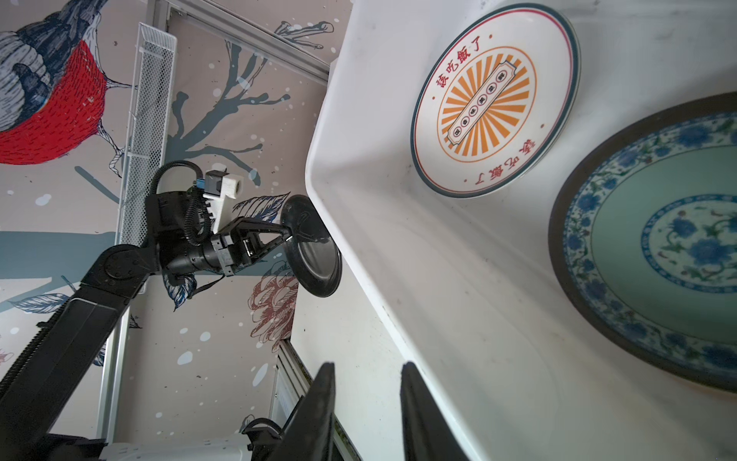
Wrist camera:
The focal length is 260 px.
Q1. Relative to the hand, does the orange-sunburst white plate at pixel [497, 95] fall on the left or right? Answer in a sentence.
A1. With respect to the fingers, the orange-sunburst white plate at pixel [497, 95] is located on the right.

Q2. How far is the teal-patterned plate at pixel [643, 236] in front of your fingers, counting only the gripper's forward direction? Answer in a sentence.
A2. The gripper's remaining advance to be level with the teal-patterned plate at pixel [643, 236] is 8.9 cm.

Q3. Q: in the gripper's frame, how should the end effector translate to align with the teal-patterned plate at pixel [643, 236]? Answer in a sentence.
A3. The planar move that aligns the end effector with the teal-patterned plate at pixel [643, 236] is 18.7 cm to the right and 0.4 cm up.

Q4. on the wrist cam picture how far up or down is the orange-sunburst white plate at pixel [497, 95] from where the fingers aim
Answer in a sentence.
A4. From the hand camera's perspective, the orange-sunburst white plate at pixel [497, 95] is offset from the gripper centerline by 8.1 cm up.

Q5. find the forward offset of the orange-sunburst white plate at pixel [497, 95] from the fingertips along the approach axis
Answer in a sentence.
A5. Projected onto the approach axis, the distance from the fingertips to the orange-sunburst white plate at pixel [497, 95] comes to 23.1 cm.

